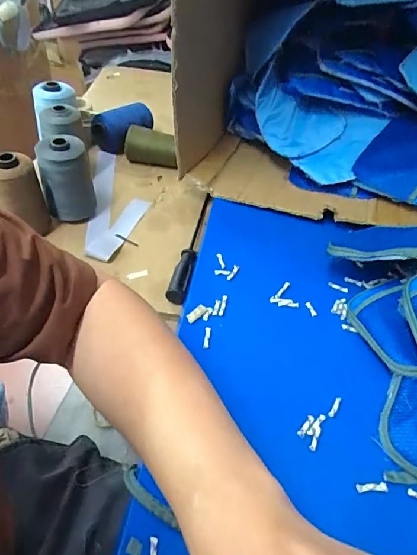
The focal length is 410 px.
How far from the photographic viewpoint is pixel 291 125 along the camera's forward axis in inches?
27.35

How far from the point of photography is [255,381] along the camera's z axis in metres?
0.427

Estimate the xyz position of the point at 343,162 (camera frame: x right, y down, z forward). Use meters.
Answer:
(0.210, -0.179, 0.636)

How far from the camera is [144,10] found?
102.7 cm

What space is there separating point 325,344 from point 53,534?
332 mm

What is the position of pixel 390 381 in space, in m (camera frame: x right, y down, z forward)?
(0.190, 0.108, 0.426)

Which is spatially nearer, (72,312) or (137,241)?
(72,312)

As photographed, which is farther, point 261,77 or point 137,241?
point 261,77

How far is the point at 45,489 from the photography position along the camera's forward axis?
39.3 cm

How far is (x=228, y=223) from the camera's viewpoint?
1.986 ft

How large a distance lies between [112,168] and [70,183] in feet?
0.544

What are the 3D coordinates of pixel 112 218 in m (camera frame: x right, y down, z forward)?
(-0.146, -0.091, 0.623)

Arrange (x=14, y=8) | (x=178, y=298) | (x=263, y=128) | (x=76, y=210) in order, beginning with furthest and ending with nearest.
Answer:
(x=14, y=8) > (x=263, y=128) > (x=76, y=210) > (x=178, y=298)

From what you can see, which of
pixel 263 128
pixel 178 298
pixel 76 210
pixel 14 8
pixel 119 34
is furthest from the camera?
pixel 14 8

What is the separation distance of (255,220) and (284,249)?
0.072 m

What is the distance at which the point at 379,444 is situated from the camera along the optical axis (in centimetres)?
38.8

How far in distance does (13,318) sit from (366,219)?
19.98 inches

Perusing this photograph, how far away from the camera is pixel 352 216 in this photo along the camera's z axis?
607mm

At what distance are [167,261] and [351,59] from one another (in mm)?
435

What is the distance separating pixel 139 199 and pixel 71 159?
151 millimetres

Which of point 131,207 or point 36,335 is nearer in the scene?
point 36,335

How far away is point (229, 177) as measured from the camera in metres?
0.684

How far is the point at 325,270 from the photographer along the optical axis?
553 mm
